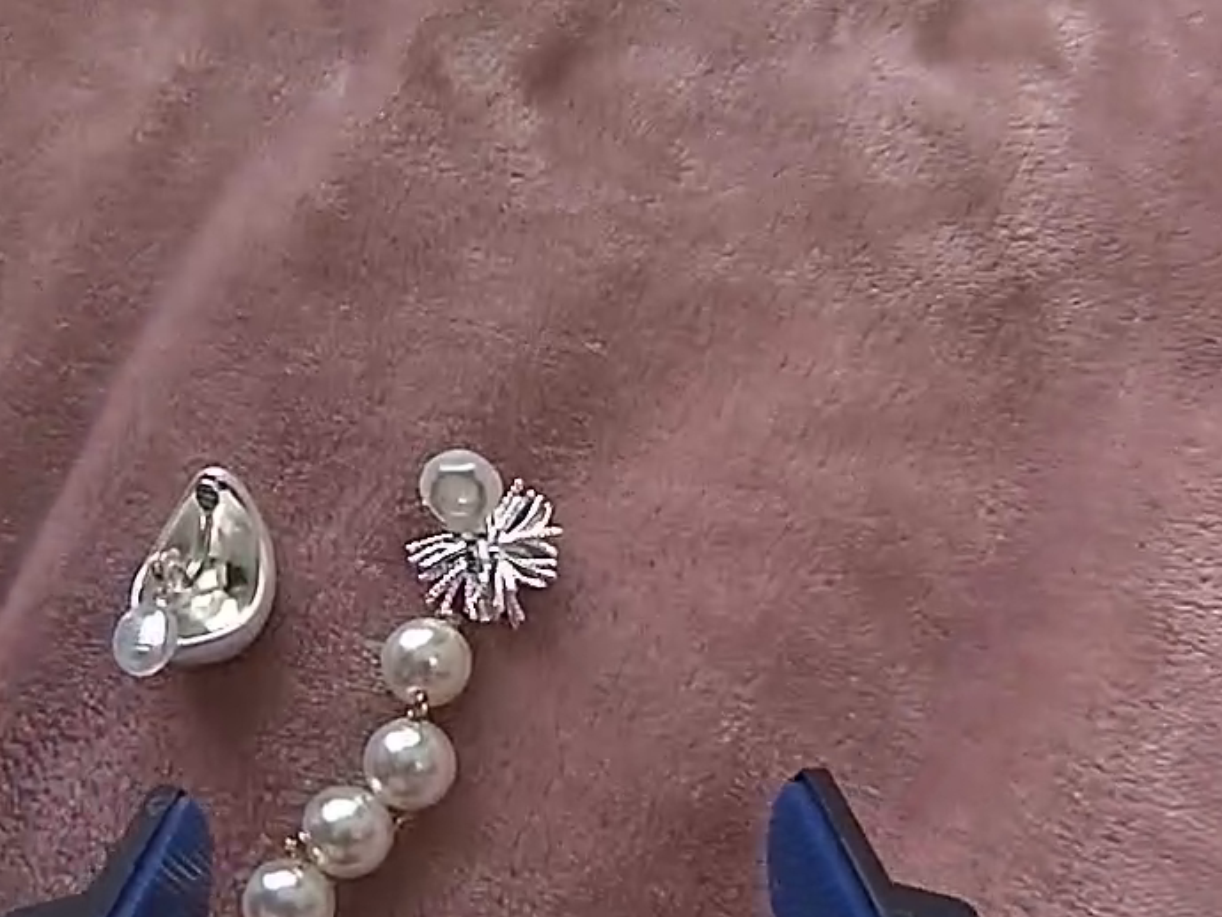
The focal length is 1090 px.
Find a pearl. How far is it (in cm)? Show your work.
Position in the image: (199, 598)
Edge pixels: (154, 677), (256, 506)
Span in the image = sqrt((256 - 154)**2 + (677 - 506)**2) = 199 px
Real span ~ 2.6 cm
Depth = focal length * real span / span in the image = 1090 * 2.6 / 199 = 14.2 cm
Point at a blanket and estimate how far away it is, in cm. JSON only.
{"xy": [1029, 219], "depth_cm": 15.3}
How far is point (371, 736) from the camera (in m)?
0.14
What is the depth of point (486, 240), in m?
0.16
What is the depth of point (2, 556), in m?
0.15
